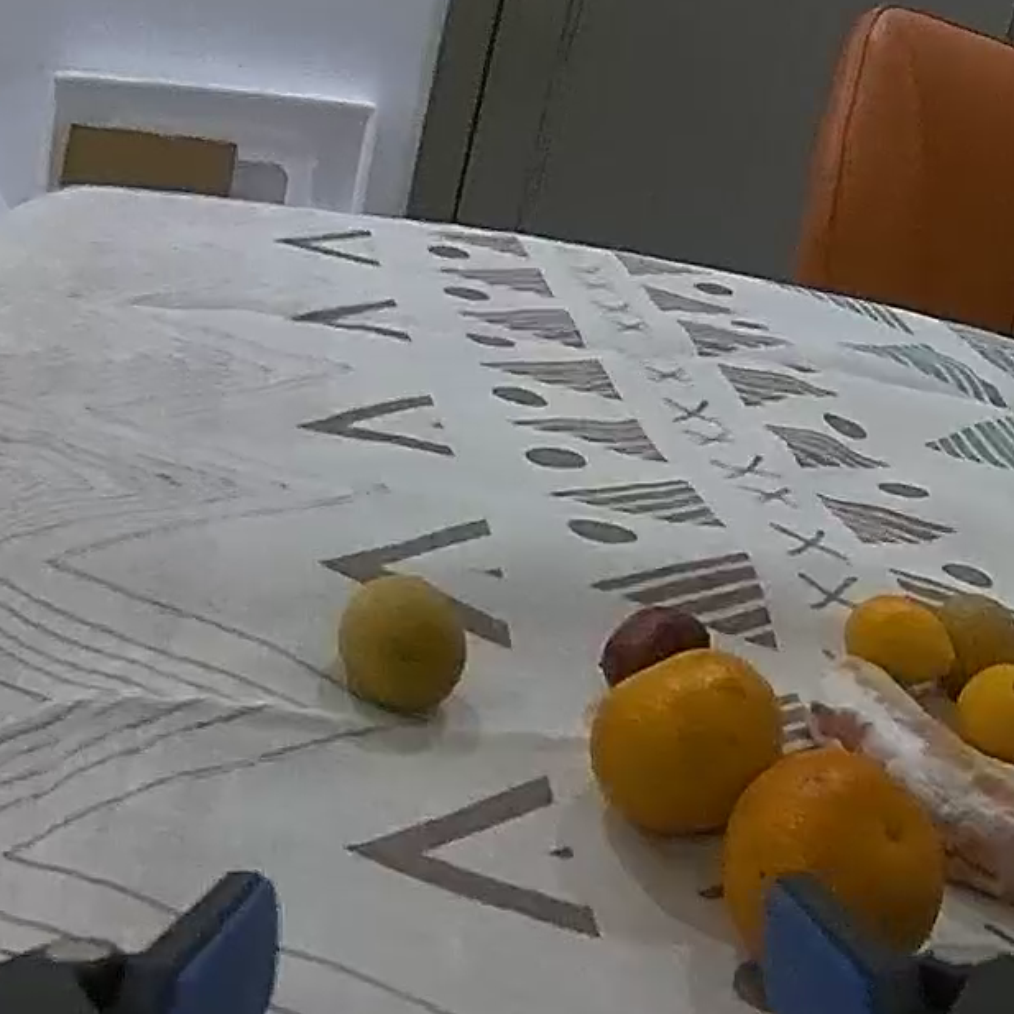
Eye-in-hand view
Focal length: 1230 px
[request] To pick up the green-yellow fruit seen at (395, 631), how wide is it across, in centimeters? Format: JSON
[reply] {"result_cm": 2.6}
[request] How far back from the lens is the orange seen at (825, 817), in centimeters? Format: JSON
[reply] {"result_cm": 20.3}
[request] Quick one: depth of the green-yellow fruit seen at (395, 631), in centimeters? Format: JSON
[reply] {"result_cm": 24.8}
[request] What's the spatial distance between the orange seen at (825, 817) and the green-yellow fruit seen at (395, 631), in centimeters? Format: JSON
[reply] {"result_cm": 9.5}
